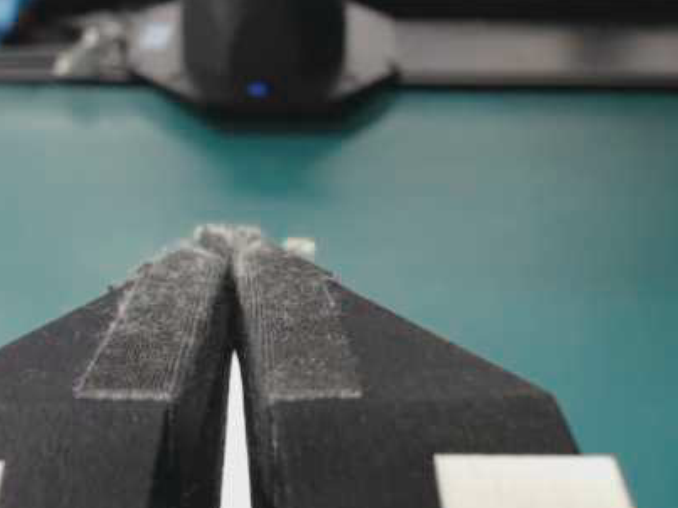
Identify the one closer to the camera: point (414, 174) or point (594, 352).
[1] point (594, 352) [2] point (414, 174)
1
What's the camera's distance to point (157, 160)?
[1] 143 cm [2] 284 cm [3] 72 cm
3
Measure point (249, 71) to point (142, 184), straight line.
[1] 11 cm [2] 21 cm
1
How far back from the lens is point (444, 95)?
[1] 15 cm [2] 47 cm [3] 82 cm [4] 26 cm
3
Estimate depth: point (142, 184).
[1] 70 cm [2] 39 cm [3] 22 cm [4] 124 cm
1
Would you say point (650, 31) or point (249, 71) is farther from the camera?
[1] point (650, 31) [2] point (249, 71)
1
